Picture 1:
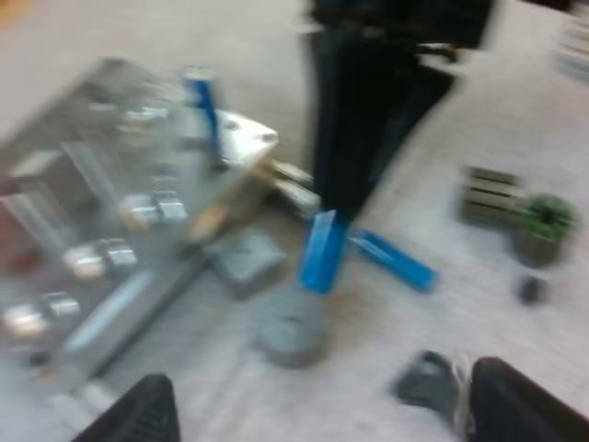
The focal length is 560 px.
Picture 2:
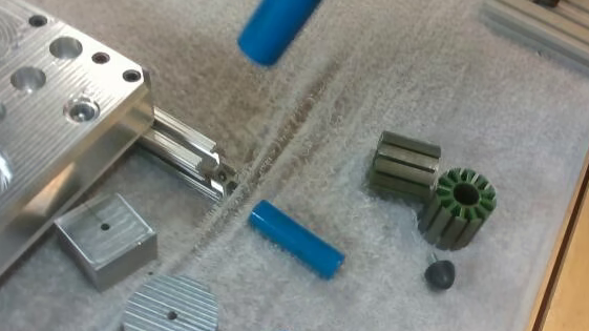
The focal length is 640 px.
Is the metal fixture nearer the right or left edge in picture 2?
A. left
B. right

B

